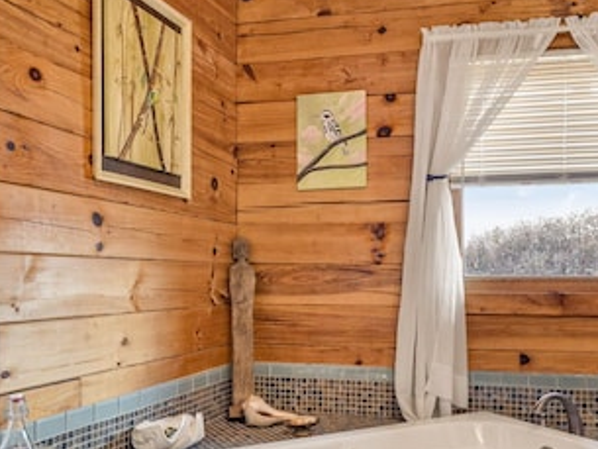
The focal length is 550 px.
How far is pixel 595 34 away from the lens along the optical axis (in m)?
2.13

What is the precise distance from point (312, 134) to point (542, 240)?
43.5 inches

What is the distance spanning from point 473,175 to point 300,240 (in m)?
0.81

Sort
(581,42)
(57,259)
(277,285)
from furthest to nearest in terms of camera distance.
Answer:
(277,285)
(581,42)
(57,259)

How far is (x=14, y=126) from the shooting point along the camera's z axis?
1.59 meters

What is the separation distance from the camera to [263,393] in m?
2.47

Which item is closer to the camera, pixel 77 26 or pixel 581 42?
pixel 77 26

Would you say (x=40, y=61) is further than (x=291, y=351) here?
No

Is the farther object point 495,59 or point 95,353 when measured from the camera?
point 495,59

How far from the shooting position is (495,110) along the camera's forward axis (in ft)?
7.21

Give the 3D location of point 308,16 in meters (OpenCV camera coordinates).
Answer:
(0.07, -0.91, 2.60)

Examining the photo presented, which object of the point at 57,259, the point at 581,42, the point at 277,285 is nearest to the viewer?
the point at 57,259

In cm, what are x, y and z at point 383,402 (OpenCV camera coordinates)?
(37, 78, 229)

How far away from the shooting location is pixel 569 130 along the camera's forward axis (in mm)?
2176

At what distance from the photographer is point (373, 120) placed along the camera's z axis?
2445 millimetres

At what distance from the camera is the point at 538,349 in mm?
2103

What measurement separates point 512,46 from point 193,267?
5.15ft

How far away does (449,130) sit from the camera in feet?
7.40

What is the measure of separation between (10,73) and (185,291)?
3.07 ft

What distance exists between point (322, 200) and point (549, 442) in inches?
54.2

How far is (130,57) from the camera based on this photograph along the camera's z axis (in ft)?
6.49

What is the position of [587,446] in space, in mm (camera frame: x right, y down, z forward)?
(950, 728, 1603)

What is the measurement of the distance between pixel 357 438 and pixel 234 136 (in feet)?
4.78
